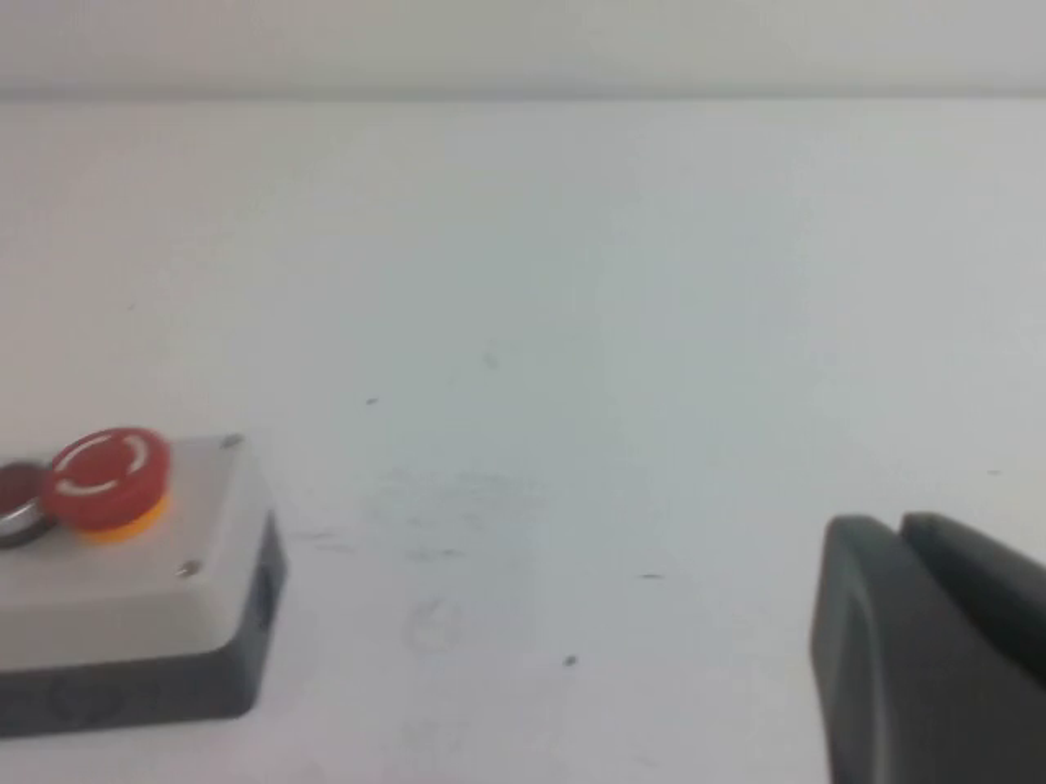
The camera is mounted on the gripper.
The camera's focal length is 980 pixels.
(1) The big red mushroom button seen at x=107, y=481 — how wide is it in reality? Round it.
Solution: 4cm
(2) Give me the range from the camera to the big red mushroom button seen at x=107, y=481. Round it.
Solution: 31cm
